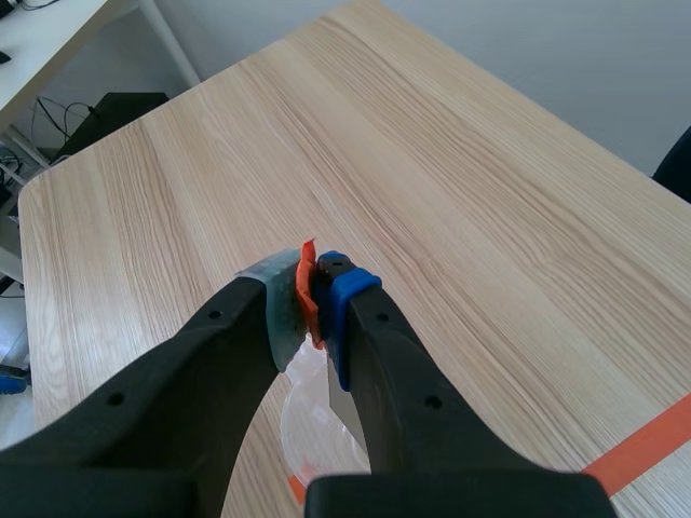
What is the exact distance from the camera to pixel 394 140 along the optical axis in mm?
488

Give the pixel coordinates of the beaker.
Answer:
[300,414]

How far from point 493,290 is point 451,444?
12.94 inches

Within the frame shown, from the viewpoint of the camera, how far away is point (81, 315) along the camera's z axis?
0.450 m

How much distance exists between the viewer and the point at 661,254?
351 millimetres

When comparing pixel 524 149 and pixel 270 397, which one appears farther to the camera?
pixel 524 149

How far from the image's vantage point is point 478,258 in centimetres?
38.7

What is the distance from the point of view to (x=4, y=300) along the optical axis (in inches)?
58.55

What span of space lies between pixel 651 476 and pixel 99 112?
4.300ft

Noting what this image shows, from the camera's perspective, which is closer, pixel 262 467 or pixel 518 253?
pixel 262 467

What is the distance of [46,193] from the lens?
0.572 metres

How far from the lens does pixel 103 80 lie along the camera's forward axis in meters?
1.131

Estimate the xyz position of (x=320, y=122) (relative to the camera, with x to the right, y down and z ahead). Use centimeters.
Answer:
(-4.1, -17.0, 53.3)

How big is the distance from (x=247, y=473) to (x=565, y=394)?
252mm

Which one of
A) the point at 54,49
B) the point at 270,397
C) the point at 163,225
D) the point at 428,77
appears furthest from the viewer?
the point at 54,49

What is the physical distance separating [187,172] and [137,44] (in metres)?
0.730

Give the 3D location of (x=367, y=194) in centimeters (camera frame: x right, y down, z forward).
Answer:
(1.6, -6.7, 45.5)

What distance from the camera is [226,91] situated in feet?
2.006
